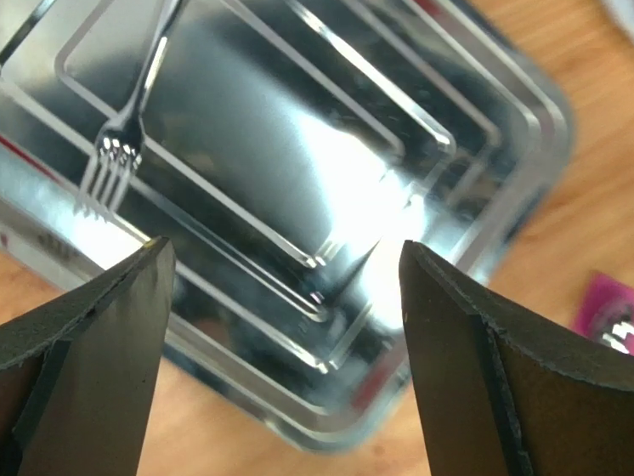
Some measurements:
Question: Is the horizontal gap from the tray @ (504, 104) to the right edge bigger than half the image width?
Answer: no

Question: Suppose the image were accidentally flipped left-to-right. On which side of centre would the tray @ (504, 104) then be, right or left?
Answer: left

